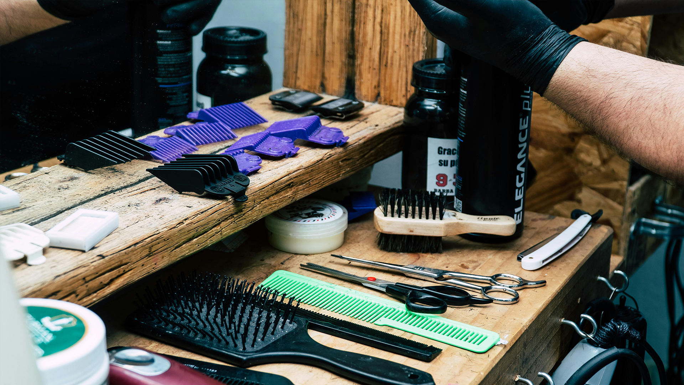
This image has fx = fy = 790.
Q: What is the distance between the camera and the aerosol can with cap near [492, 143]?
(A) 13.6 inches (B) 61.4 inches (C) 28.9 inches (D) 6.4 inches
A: (C) 28.9 inches
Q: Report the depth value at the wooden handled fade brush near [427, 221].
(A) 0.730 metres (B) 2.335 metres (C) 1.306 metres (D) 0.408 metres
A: (A) 0.730 metres
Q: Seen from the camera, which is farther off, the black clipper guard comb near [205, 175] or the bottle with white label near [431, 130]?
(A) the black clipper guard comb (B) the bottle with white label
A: (B) the bottle with white label
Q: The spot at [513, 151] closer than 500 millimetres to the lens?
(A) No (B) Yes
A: (A) No
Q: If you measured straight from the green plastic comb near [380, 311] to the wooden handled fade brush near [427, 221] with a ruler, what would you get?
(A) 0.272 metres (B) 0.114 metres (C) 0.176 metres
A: (B) 0.114 metres
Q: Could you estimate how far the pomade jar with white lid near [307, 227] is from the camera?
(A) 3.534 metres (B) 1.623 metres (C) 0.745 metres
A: (C) 0.745 metres
